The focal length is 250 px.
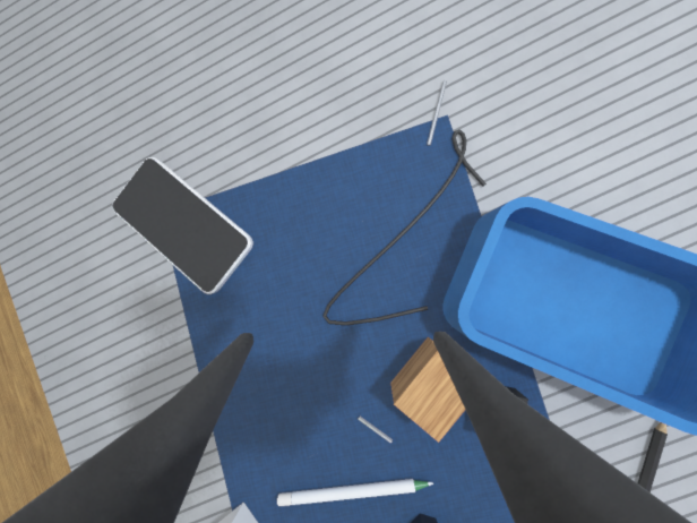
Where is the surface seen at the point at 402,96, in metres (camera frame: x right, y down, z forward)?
(0.053, -0.161, 0.251)

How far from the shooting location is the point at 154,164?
0.872 ft

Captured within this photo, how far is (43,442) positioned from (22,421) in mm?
121

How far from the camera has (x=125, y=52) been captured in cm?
28.6

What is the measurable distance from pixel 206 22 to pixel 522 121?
34.3 centimetres

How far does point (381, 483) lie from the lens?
231mm

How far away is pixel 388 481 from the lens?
9.16 inches

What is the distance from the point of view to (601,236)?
19.3 centimetres

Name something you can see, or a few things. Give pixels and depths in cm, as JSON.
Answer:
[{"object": "block", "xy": [427, 392], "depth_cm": 19.7}, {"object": "pen", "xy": [351, 491], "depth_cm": 23.0}, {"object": "phone", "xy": [182, 225], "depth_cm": 25.9}, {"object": "tray", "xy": [590, 307], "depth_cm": 22.2}, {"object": "pencil", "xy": [653, 456], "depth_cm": 21.0}]

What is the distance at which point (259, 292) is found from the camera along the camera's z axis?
256mm

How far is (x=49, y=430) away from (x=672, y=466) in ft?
5.457

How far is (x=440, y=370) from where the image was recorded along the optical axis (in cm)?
19.7

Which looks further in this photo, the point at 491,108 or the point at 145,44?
the point at 145,44

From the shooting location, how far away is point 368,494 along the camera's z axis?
228 mm

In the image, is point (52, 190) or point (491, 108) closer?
point (491, 108)

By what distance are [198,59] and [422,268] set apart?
12.80 inches

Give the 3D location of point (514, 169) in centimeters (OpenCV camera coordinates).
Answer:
(15.4, -8.5, 23.7)

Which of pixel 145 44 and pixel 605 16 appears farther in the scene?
pixel 145 44
